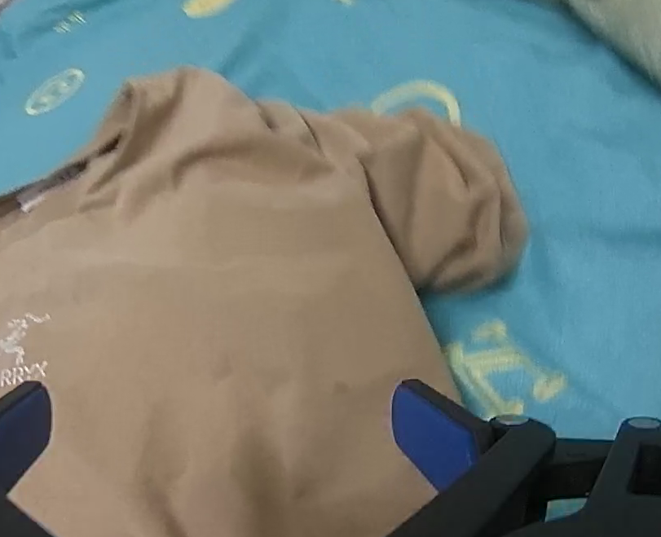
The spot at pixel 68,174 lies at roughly 0.400 m from the camera.
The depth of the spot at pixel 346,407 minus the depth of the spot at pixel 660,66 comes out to -0.047 m.
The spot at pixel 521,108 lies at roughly 0.328 m from the camera.
